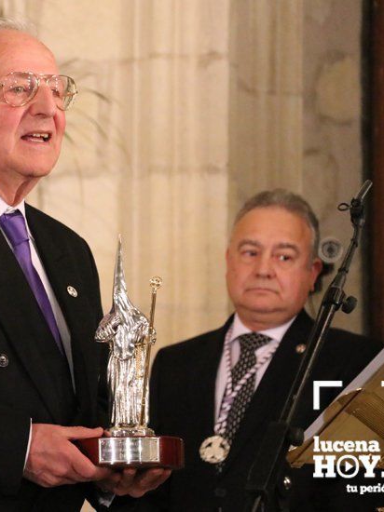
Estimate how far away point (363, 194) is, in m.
4.878
